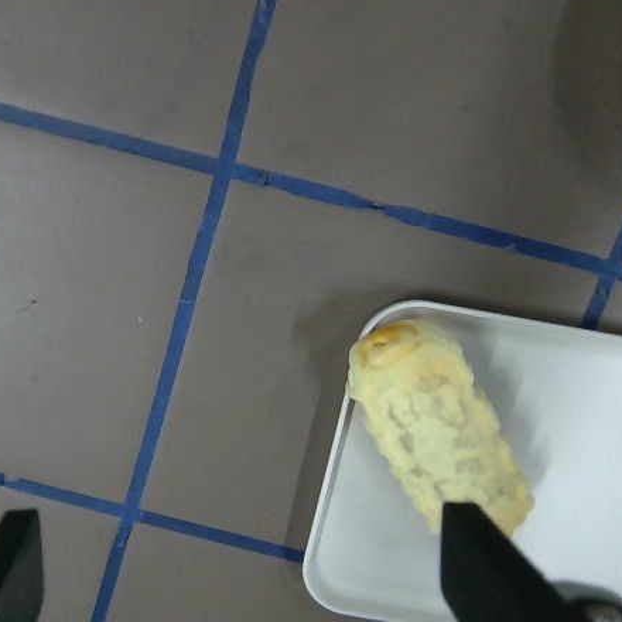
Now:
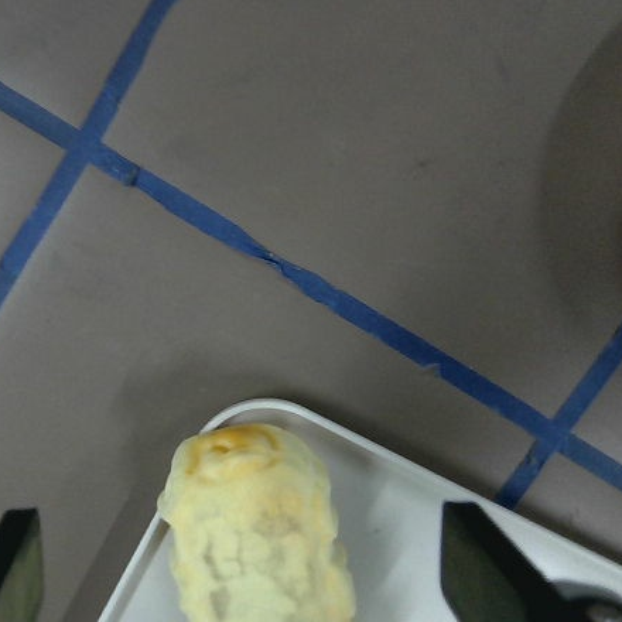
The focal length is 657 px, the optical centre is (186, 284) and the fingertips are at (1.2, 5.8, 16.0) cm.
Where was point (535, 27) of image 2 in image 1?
out of view
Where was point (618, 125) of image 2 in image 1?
[603, 36]
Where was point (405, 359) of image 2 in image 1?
[489, 248]
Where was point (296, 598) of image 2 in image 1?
[457, 426]
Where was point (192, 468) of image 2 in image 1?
[365, 362]
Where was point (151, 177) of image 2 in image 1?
[277, 175]
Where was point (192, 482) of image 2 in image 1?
[368, 370]
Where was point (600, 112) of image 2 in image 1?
[587, 31]
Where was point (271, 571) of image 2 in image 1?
[436, 413]
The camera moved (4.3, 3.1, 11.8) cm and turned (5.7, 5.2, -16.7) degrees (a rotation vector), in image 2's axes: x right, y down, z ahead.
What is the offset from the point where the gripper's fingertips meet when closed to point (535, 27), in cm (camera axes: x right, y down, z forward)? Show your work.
Match in image 1: out of view, so can't triangulate
Depth by eye ≈ 25.8 cm
Right of the camera = (x - centre x) · depth / focal length = (535 - 186) · 25.8 / 657 = 13.7 cm
Down from the camera = (y - centre y) · depth / focal length = (27 - 284) · 25.8 / 657 = -10.1 cm
Offset = (right, down, depth) - fingertips = (13.7, -10.1, 25.8) - (1.2, 5.8, 16.0) = (12.5, -15.9, 9.8) cm
Between the fingers? no
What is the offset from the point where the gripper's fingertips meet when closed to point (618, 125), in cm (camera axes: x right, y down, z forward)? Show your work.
Match in image 1: (603, 36)
Lens distortion: small
Corrected for the turn = (603, 36) rotated by (-5.7, -5.2, 16.7) degrees = (556, 229)
Shift in y = 229 - 125 = 104 px
Pixels from centre = 229 - 284 = -55 px
Depth = (focal length · move down - pixels from centre · move ahead) / shift = (657 · 3.1 - (-55) · 11.8) / 104 = (2036.7 - (-649)) / 104 = 2685.7 / 104 = 25.8 cm
Right of the camera = (x - centre x) · depth / focal length = (618 - 186) · 25.8 / 657 = 17.0 cm
Down from the camera = (y - centre y) · depth / focal length = (125 - 284) · 25.8 / 657 = -6.2 cm
Offset = (right, down, depth) - fingertips = (17.0, -6.2, 25.8) - (1.2, 5.8, 16.0) = (15.8, -12.0, 9.8) cm
Between the fingers? no
